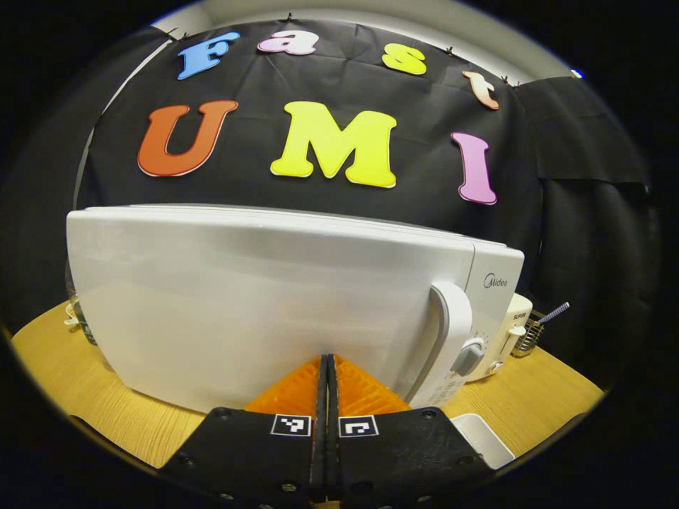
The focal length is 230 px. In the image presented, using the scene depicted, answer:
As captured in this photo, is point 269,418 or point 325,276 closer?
point 269,418

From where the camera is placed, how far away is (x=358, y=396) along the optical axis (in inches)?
3.48

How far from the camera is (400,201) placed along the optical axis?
0.592 m

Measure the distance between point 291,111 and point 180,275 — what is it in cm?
62.8

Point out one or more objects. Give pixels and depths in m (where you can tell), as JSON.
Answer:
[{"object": "grey knob", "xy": [469, 357], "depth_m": 0.155}, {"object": "white toaster", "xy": [515, 332], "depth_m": 0.223}, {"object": "white tray", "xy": [484, 438]}, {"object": "wooden table", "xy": [95, 382]}]

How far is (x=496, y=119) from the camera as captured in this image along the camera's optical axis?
0.584 m

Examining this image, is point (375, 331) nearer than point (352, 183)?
Yes

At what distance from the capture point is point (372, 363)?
0.142 metres

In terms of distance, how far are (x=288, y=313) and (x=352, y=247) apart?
0.183 feet

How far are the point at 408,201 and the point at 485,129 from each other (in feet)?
1.696

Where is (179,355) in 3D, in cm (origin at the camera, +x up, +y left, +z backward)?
(-8.5, 11.7, -11.9)

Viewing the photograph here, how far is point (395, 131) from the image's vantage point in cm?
57.5

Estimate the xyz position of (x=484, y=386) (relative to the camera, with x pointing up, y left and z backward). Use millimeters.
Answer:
(-240, -238, -248)

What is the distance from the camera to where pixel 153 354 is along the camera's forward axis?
0.378 ft

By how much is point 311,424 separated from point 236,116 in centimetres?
72.3

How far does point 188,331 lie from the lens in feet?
0.381

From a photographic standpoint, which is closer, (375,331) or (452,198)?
(375,331)

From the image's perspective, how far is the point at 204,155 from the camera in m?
0.476
